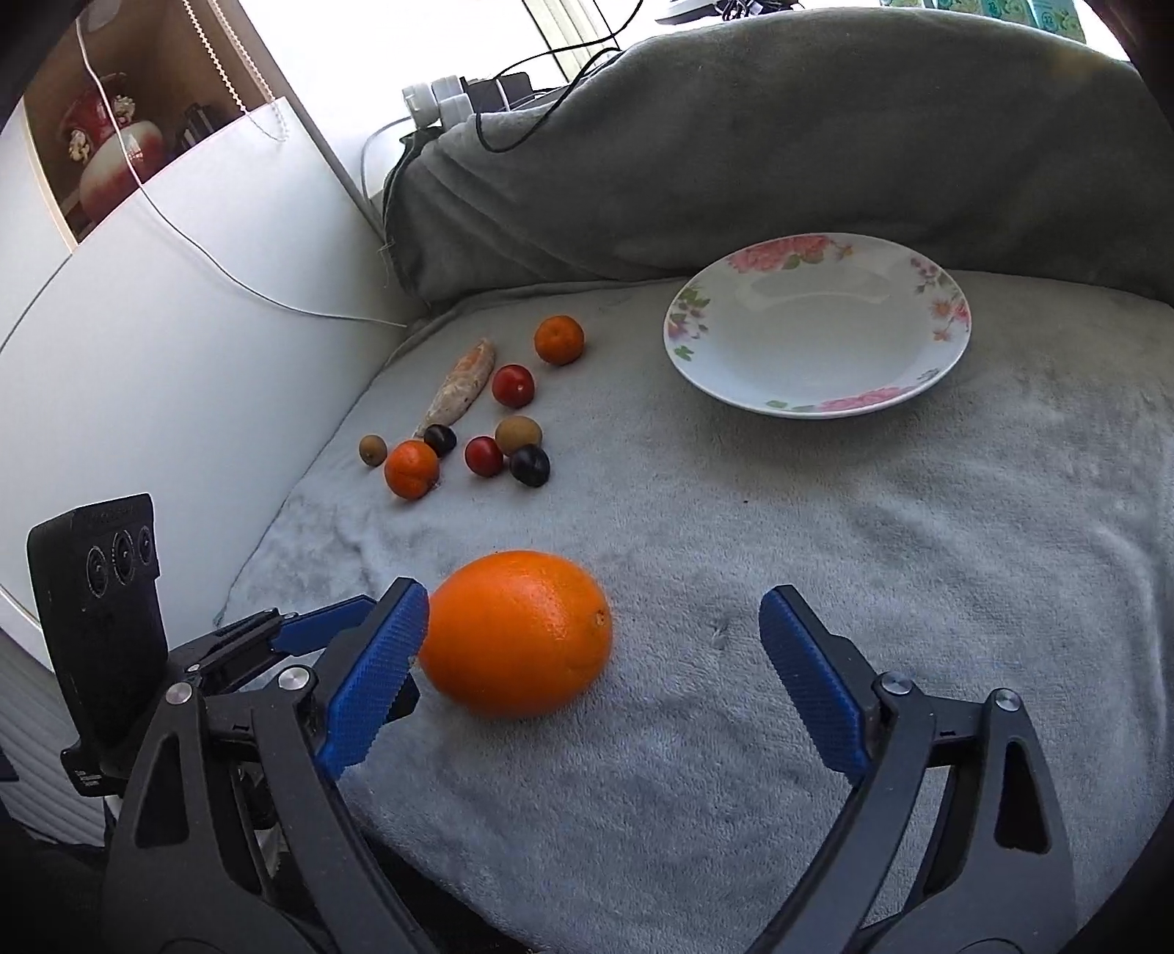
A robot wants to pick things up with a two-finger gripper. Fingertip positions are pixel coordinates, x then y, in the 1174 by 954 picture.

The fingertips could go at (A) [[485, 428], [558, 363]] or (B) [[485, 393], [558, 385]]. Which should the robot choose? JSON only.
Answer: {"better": "B", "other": "blocked"}

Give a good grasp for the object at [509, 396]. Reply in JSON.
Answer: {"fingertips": [[484, 397], [553, 387]]}

